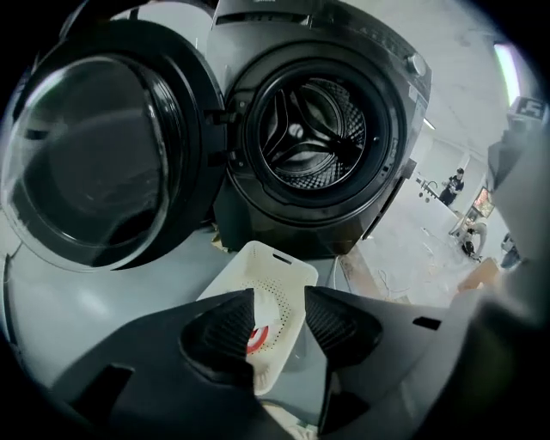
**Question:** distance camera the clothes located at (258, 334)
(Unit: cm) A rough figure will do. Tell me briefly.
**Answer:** The clothes located at (258, 334) sits 29 cm from the camera.

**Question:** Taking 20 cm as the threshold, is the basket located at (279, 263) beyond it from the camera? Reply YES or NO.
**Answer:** YES

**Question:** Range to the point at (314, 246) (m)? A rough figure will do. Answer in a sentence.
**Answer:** Seen from the camera, the point at (314, 246) lies at a depth of 0.53 m.

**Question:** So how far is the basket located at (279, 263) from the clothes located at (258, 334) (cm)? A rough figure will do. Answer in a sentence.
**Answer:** The direct distance between the basket located at (279, 263) and the clothes located at (258, 334) works out to 23 cm.

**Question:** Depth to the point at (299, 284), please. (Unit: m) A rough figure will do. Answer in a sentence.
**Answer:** The distance between the lens and the point at (299, 284) is 0.37 m.

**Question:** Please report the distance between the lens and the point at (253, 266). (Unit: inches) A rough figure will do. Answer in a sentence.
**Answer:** Along the camera's viewing axis, the point at (253, 266) is 17 in out.

